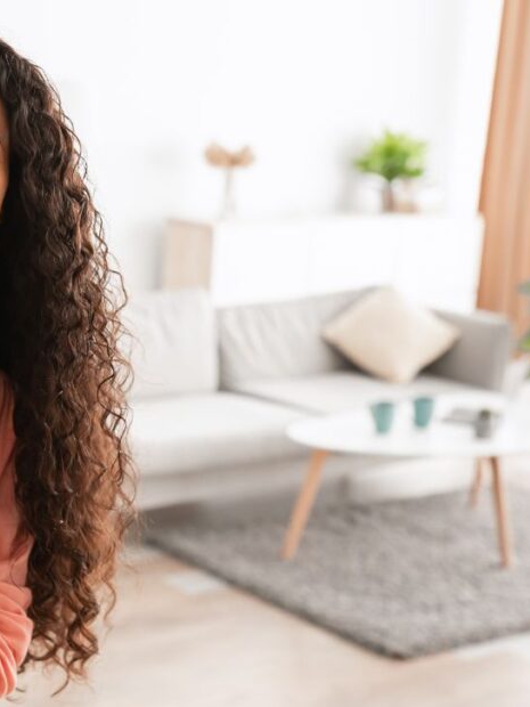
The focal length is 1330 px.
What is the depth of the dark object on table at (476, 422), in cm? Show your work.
Edges: (451, 410), (495, 431)
Real span ≈ 16.1 cm
Span in pixels = √((495 − 451)² + (431 − 410)²) = 49 px
Depth = focal length × real span ÷ span in pixels = 1330 × 16.1 ÷ 49 = 437.0 cm
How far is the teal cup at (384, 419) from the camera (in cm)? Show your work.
Edges: (382, 399), (382, 435)
Real span ≈ 11.4 cm
Span in pixels = 435 − 399 = 36 px
Depth = focal length × real span ÷ span in pixels = 1330 × 11.4 ÷ 36 = 421.2 cm
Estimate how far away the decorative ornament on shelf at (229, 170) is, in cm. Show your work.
Edges: (209, 143), (231, 217)
Real span ≈ 36.9 cm
Span in pixels = √((231 − 209)² + (217 − 143)²) = 77 px
Depth = focal length × real span ÷ span in pixels = 1330 × 36.9 ÷ 77 = 637.4 cm
